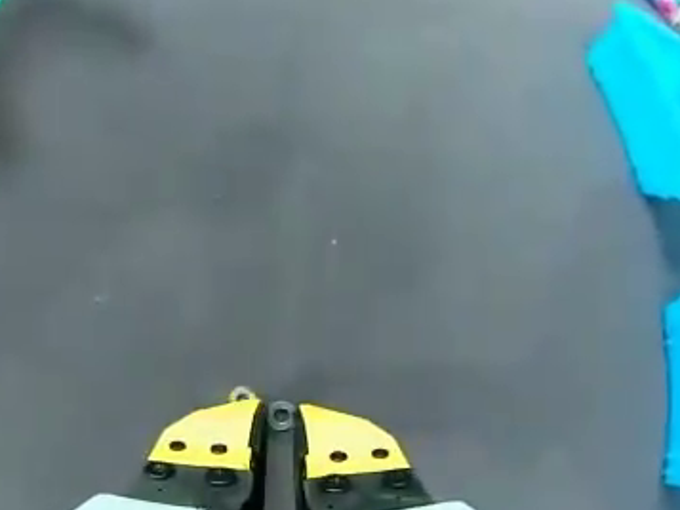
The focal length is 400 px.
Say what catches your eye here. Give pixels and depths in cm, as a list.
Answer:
- small washer (280,415): 12.7 cm
- table (282,86): 16.2 cm

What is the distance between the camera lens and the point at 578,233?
17.5cm

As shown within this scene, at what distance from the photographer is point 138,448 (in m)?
0.112

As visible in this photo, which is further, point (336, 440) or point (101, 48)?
point (101, 48)

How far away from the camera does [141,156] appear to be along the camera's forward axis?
140 millimetres

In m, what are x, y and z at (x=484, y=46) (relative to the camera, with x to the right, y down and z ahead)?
(0.087, -0.116, 0.199)

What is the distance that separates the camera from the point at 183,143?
0.145 m

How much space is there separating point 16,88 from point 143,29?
72mm

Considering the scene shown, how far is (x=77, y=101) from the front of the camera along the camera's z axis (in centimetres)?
14.0

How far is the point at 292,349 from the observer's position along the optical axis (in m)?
0.134

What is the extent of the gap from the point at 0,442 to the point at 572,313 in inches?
9.47

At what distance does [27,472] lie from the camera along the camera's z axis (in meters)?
0.098

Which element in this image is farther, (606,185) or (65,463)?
(606,185)

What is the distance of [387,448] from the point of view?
0.279ft

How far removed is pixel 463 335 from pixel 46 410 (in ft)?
0.510

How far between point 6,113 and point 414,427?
0.720 feet

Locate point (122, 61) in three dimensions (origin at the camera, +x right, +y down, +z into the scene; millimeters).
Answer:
(-98, -88, 150)
